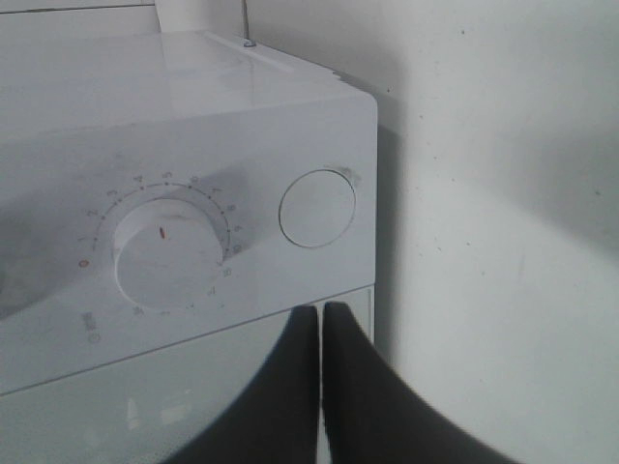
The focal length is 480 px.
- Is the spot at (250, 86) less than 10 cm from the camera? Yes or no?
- No.
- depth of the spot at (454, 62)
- 17.5 cm.
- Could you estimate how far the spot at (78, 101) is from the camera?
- 18.7 cm.
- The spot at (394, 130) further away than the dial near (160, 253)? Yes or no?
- Yes.
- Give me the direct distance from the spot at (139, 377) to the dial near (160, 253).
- 6.7 cm.
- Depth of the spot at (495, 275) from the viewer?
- 17.6 cm.
